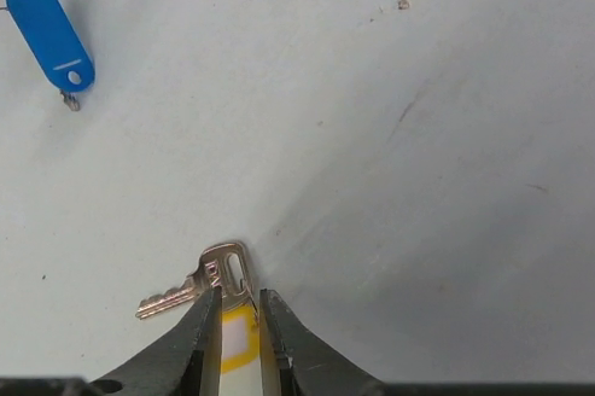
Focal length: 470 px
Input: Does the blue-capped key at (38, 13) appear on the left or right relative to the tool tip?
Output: left
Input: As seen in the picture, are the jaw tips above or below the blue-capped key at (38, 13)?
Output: below
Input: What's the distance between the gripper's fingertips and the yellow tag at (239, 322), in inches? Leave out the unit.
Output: 1.0
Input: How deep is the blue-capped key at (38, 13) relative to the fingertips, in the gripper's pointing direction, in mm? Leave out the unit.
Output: 119
